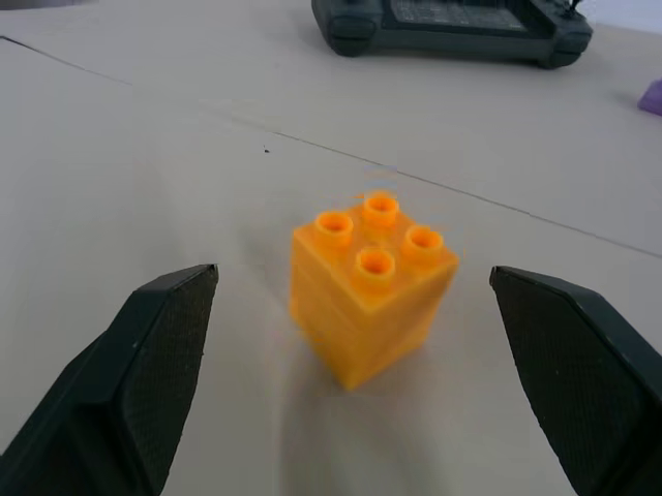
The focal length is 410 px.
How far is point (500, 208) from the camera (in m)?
0.184
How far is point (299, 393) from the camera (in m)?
0.114
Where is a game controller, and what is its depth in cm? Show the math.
Position in the image: (455, 23)
Endpoints: (322, 35), (592, 35)
Size in the image = 592 - 322 = 270 px
Physical size ≈ 20.8 cm
Distance = focal length * physical size / size in the image = 410 * 20.8 / 270 = 31.6 cm
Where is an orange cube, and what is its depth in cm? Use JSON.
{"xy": [367, 286], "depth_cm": 9.8}
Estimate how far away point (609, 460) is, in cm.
6.2
